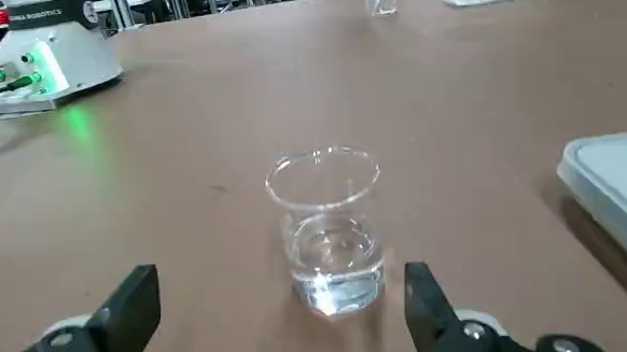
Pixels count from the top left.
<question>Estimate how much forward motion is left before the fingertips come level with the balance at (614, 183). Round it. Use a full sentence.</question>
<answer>To be level with the balance at (614, 183), the gripper must still advance 7 centimeters.</answer>
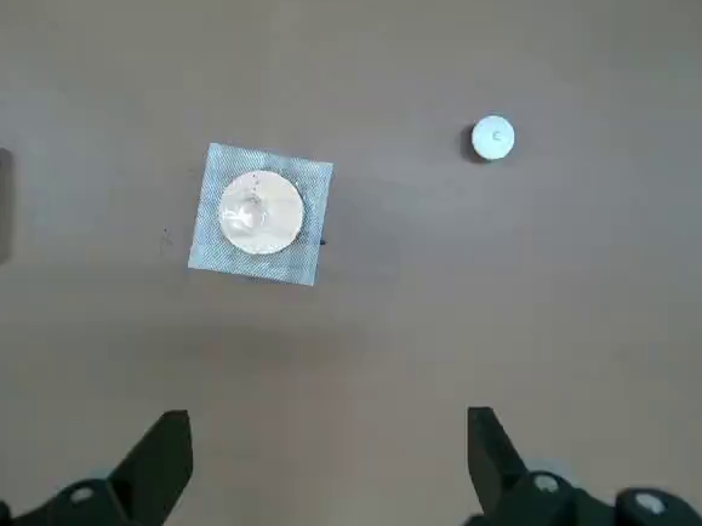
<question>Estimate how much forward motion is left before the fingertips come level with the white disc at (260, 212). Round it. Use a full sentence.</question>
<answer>To be level with the white disc at (260, 212), the gripper must still advance 31 centimeters.</answer>
